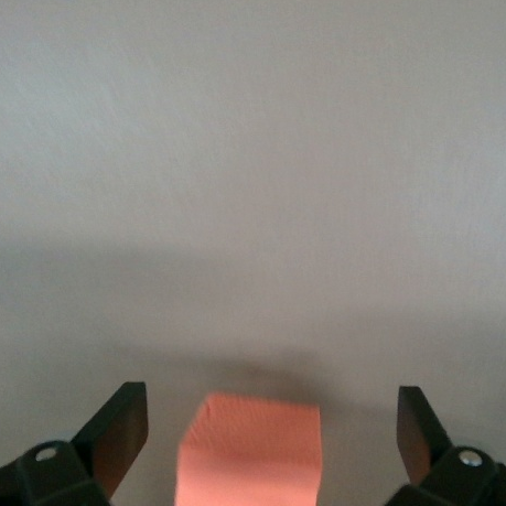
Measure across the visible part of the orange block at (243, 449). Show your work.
Real span: about 5.8 cm
Endpoints: (179, 449), (322, 449)
Apparent span = 322 - 179 = 143 px
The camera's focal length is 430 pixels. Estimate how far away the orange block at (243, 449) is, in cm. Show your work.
Depth = focal length * real span / apparent span = 430 * 5.8 / 143 = 17.4 cm
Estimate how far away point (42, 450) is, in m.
0.10
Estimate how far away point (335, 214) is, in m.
0.22
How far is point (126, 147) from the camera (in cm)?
22.0
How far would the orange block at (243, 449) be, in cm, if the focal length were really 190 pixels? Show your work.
Depth = focal length * real span / apparent span = 190 * 5.8 / 143 = 7.7 cm
